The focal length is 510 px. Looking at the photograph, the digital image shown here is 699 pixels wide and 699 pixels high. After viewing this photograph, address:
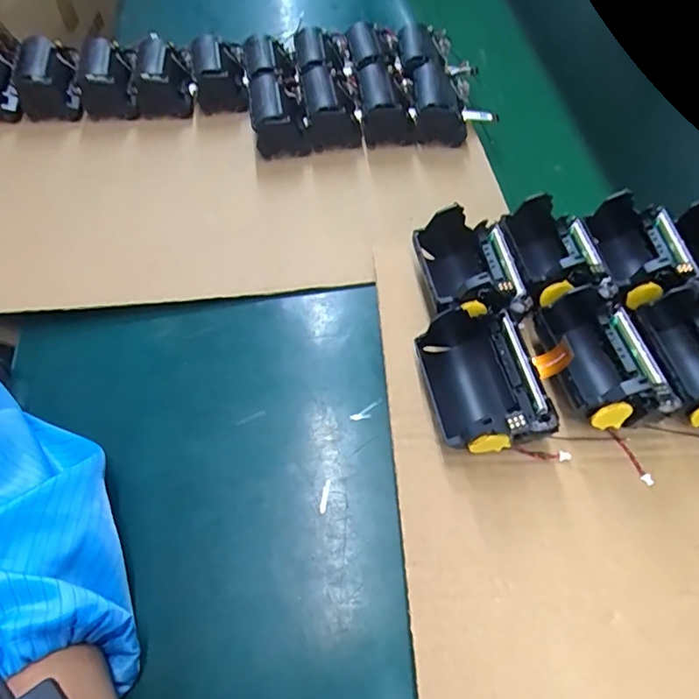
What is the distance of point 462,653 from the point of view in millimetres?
215

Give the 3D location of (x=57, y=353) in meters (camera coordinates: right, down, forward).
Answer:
(-0.212, 0.003, 0.369)

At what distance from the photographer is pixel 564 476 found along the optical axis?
0.259 meters

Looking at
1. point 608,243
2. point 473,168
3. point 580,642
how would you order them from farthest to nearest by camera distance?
point 473,168, point 608,243, point 580,642

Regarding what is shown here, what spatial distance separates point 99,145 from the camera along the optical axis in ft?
1.399

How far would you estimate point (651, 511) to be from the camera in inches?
9.91

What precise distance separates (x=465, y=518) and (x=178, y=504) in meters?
0.169

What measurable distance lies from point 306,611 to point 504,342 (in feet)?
0.585

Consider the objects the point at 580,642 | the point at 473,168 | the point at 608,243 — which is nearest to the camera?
the point at 580,642

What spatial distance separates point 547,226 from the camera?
0.326 meters

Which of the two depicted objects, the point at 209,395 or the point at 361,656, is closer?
the point at 361,656

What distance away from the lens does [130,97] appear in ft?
1.431

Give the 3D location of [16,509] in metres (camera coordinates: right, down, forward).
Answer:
(-0.157, 0.075, 0.240)

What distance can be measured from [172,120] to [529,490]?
426mm

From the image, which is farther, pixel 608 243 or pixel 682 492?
pixel 608 243

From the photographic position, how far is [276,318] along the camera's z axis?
37.2 cm

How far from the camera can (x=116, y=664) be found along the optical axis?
0.250 metres

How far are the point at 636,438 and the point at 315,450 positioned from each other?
182 millimetres

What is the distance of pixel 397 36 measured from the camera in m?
0.479

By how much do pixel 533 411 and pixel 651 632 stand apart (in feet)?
0.350

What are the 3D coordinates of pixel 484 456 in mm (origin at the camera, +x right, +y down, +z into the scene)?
(70, 55, 262)

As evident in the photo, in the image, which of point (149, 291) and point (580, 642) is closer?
point (580, 642)

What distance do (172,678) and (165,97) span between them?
0.451m
